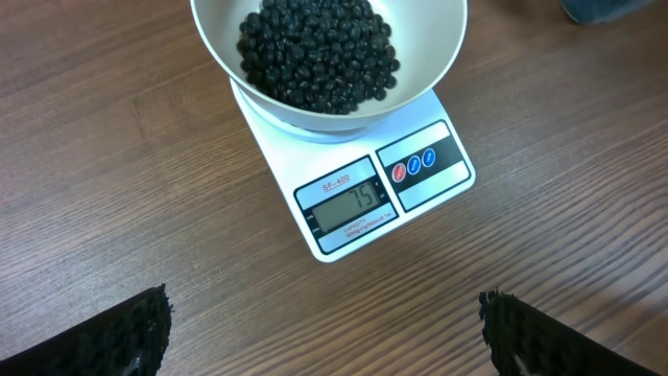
which way does the display move in the image to get to the white bowl seen at [428, 21], up or down?
a: down
b: up
b

Toward the white scale seen at [362, 179], does the white bowl seen at [428, 21] need to move up or down in the image?
a: down
b: up
a

